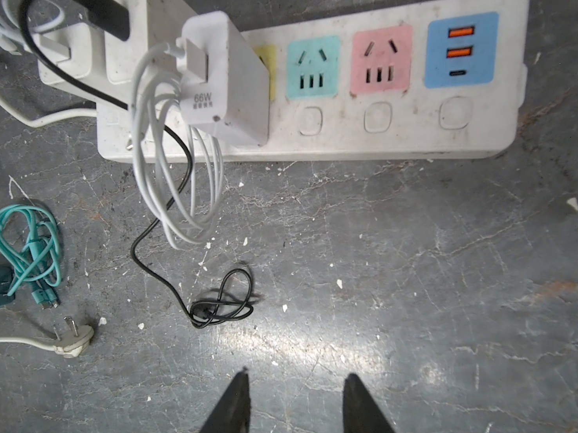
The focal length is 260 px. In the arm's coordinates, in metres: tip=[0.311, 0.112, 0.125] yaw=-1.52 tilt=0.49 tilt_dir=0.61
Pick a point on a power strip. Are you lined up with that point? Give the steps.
Power strip: at (398, 82)
Where the gripper would land: (341, 296)
Gap right in the picture ≈ 0.036 m
Gap up in the picture ≈ 0.131 m
Picture right, in the arm's axes = (cos(yaw), sin(yaw)) = (cos(-1.52), sin(-1.52)) = (0.051, -0.999)
Picture up, in the arm's axes = (-sin(yaw), cos(yaw)) = (0.999, 0.051)
Move = gap right * picture right + gap up * picture up = 0.036 * (0.051, -0.999) + 0.131 * (0.999, 0.051) = (0.133, -0.029) m
New position = tip + move = (0.311, 0.112) + (0.133, -0.029) = (0.444, 0.083) m
Length of the move = sqrt(0.133^2 + (-0.029)^2) = 0.136 m
Lined up (within 0.02 m)? 0.136 >= 0.02, so no
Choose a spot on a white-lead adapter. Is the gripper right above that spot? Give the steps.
White-lead adapter: at (223, 94)
Where the gripper would land: (341, 296)
Gap right in the picture ≈ -0.049 m
Gap up in the picture ≈ 0.114 m
Picture right, in the arm's axes = (cos(yaw), sin(yaw)) = (cos(-1.52), sin(-1.52)) = (0.051, -0.999)
Picture up, in the arm's axes = (-sin(yaw), cos(yaw)) = (0.999, 0.051)
Move = gap right * picture right + gap up * picture up = -0.049 * (0.051, -0.999) + 0.114 * (0.999, 0.051) = (0.111, 0.055) m
New position = tip + move = (0.311, 0.112) + (0.111, 0.055) = (0.422, 0.167) m
Length of the move = sqrt(0.111^2 + 0.055^2) = 0.124 m
Lined up (within 0.02 m)? 0.124 >= 0.02, so no
